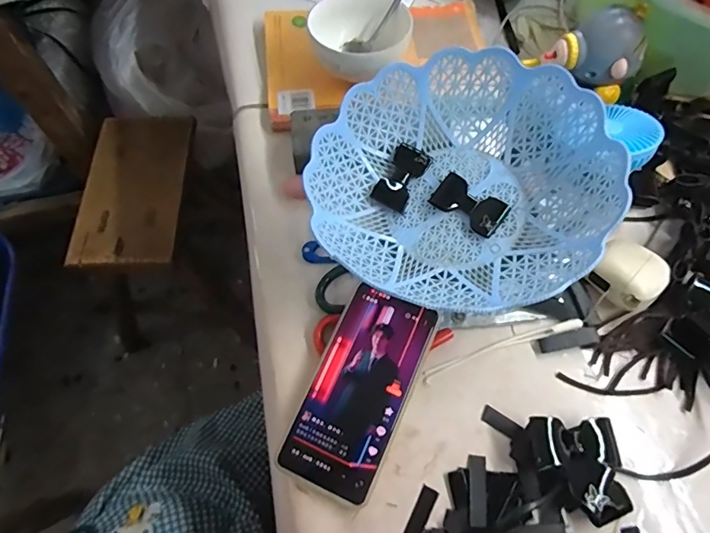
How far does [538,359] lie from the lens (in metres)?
0.390

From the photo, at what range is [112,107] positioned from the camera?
1.182 metres

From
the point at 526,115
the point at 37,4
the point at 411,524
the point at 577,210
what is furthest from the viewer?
the point at 37,4

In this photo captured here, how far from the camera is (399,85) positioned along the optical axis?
0.429 m

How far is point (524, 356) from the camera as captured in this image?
391 mm

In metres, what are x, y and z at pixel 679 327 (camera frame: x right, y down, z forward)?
(0.273, 0.051, 0.389)

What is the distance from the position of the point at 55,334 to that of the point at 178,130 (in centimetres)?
67.2

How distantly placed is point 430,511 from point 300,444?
0.107 m

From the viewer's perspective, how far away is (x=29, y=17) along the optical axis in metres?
1.080

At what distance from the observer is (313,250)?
42.9cm

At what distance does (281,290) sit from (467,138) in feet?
0.754

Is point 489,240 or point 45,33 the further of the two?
point 45,33

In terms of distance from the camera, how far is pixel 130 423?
1.026 meters

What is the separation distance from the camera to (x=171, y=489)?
47.1cm

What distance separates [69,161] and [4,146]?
16.6 centimetres

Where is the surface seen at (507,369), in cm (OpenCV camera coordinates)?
(12.7, 8.6, 38.6)

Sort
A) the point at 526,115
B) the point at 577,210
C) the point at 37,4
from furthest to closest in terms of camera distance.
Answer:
the point at 37,4 → the point at 526,115 → the point at 577,210

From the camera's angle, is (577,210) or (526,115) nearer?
(577,210)

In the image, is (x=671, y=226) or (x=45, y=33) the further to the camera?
(x=45, y=33)

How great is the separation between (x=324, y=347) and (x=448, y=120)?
0.246 metres

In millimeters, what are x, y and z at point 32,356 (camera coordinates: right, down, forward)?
(-780, 219, 1116)

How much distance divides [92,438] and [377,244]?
921mm

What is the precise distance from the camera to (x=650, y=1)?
0.419 meters
